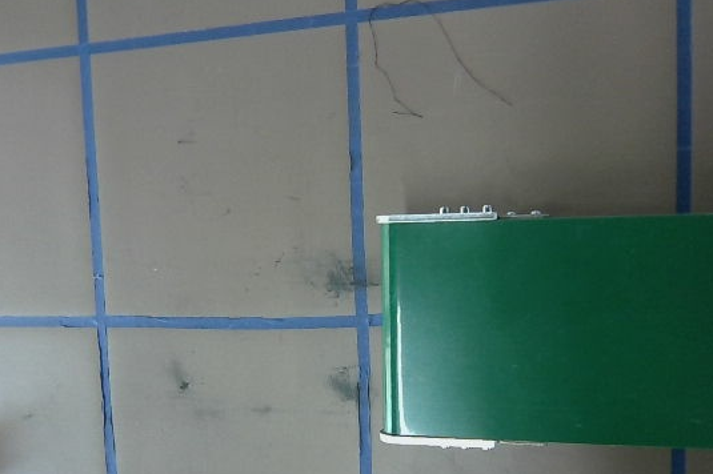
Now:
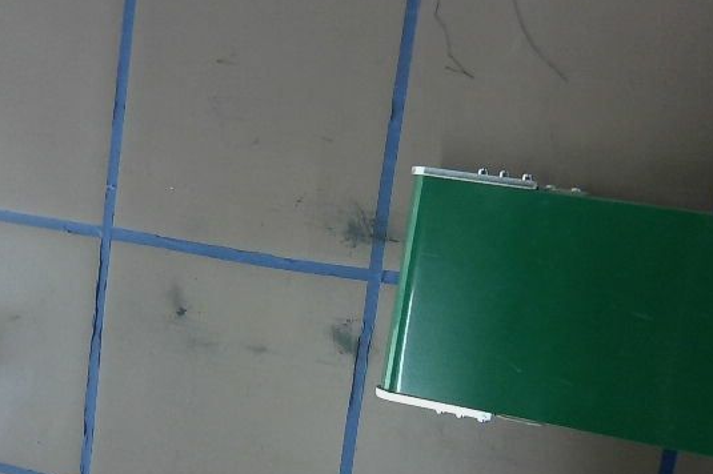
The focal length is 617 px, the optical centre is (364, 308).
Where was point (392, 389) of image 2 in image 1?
[395, 432]
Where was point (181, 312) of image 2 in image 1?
[184, 386]
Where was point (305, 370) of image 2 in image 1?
[312, 423]
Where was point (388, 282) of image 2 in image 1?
[376, 325]
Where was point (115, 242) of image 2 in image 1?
[111, 329]
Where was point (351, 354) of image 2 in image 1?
[353, 400]
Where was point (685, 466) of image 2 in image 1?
[697, 458]
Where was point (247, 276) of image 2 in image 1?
[241, 341]
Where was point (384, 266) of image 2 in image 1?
[369, 311]
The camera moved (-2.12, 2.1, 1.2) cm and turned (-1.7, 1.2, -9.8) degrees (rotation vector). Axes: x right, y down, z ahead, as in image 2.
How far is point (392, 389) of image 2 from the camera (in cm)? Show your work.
In image 1: (395, 432)
Lens distortion: small
With the camera's turn undone = (395, 432) rotated by (1.7, -1.2, 9.8) degrees = (362, 415)
Disparity in x = 362 - 392 = -30 px
Pixels from centre = 362 - 364 = -2 px
Depth = (focal length * move right - pixels from centre * move ahead) / disparity = (617 * (-2.12) - (-2) * 1.2) / (-30) = (-1308.04 - (-2.4)) / (-30) = -1305.64 / (-30) = 43.5 cm
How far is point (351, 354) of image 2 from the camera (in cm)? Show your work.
In image 1: (353, 400)
Lens distortion: small
With the camera's turn undone = (353, 400) rotated by (1.7, -1.2, 9.8) degrees = (326, 377)
Disparity in x = 326 - 351 = -25 px
Pixels from centre = 326 - 364 = -38 px
Depth = (focal length * move right - pixels from centre * move ahead) / disparity = (617 * (-2.12) - (-38) * 1.2) / (-25) = (-1308.04 - (-45.6)) / (-25) = -1262.44 / (-25) = 50.5 cm
